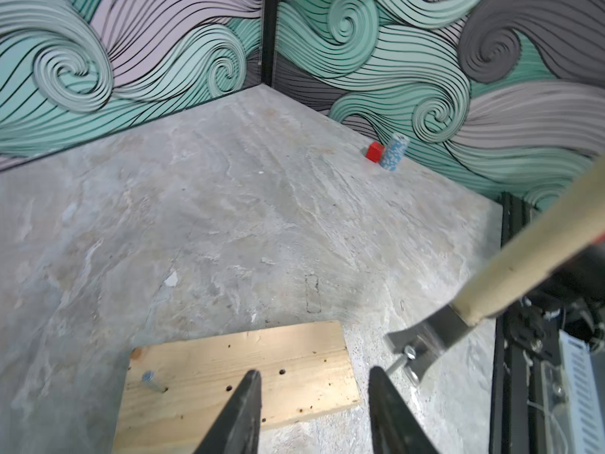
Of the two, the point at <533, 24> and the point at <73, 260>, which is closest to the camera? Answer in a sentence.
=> The point at <73, 260> is closer to the camera.
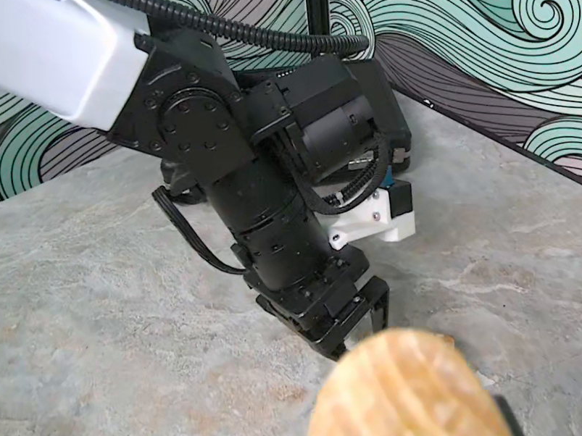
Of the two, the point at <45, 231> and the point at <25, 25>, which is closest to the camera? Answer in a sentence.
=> The point at <25, 25> is closer to the camera.
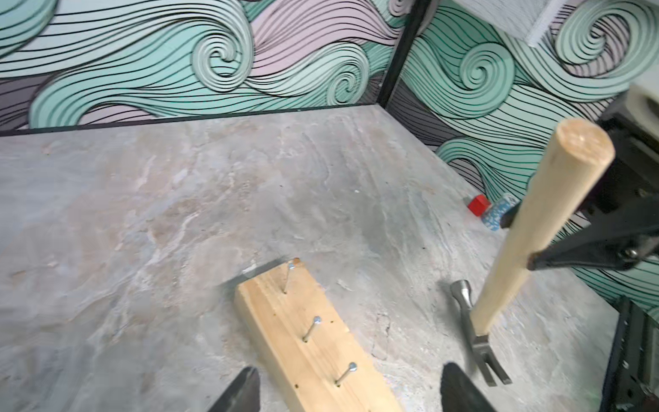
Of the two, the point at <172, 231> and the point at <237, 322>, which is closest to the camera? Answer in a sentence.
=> The point at <237, 322> is closer to the camera.
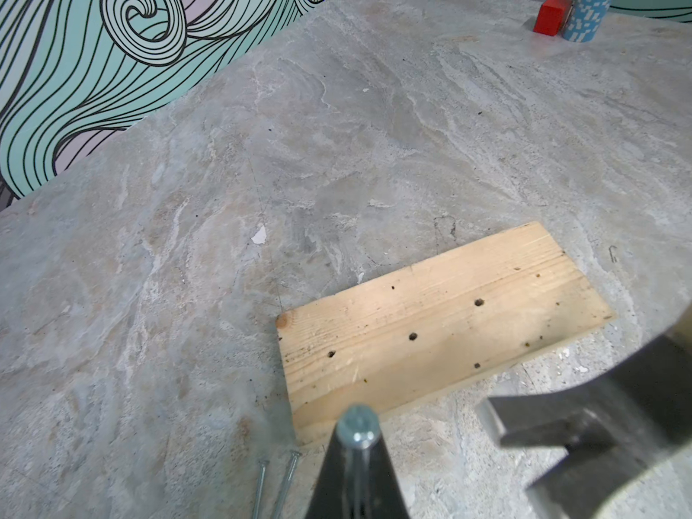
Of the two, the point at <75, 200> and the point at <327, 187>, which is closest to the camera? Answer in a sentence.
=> The point at <327, 187> is closer to the camera.
